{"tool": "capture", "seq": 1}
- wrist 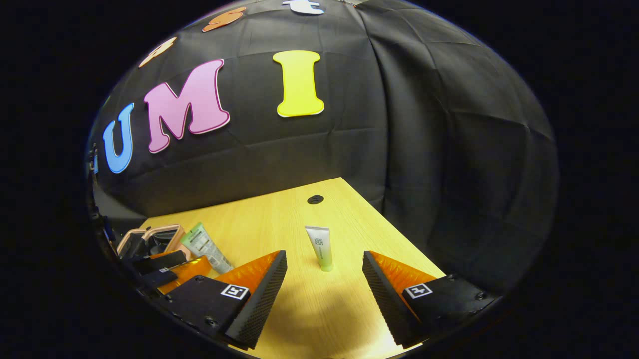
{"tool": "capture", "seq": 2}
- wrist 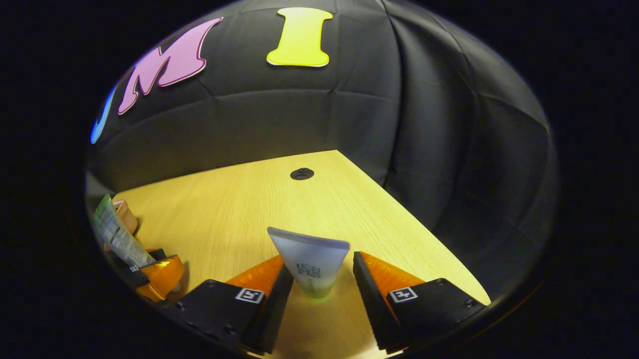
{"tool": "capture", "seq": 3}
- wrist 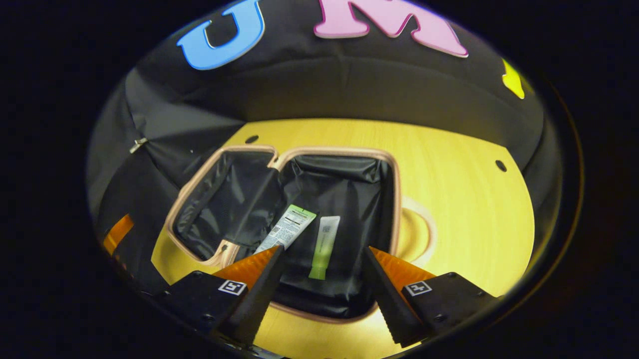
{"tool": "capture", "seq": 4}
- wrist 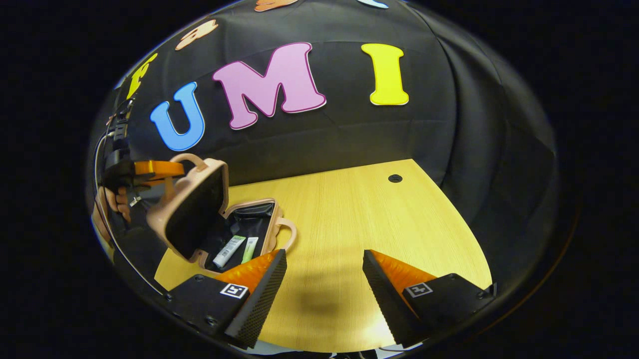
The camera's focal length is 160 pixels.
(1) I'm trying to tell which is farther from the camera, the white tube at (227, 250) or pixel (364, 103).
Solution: pixel (364, 103)
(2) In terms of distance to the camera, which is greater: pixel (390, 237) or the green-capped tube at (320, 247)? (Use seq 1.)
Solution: pixel (390, 237)
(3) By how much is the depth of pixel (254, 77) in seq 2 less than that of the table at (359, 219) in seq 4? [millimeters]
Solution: 173
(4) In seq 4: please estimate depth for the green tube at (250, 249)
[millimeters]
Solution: 407
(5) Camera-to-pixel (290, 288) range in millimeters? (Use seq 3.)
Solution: 196
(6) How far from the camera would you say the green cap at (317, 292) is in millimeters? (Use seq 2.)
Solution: 100
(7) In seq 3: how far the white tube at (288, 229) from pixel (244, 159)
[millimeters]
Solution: 224
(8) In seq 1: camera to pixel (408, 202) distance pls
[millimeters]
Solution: 653
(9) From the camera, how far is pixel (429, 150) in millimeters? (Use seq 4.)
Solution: 617
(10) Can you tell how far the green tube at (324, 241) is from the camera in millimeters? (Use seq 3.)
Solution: 247
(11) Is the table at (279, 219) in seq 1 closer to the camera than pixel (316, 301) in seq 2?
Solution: no
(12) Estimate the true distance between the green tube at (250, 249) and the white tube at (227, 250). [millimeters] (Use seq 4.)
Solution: 74
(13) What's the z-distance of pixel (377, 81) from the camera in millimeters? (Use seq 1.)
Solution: 509
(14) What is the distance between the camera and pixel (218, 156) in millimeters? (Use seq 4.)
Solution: 594
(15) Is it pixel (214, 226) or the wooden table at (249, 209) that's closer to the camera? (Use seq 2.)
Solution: pixel (214, 226)
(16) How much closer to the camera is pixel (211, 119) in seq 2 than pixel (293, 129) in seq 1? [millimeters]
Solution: 199
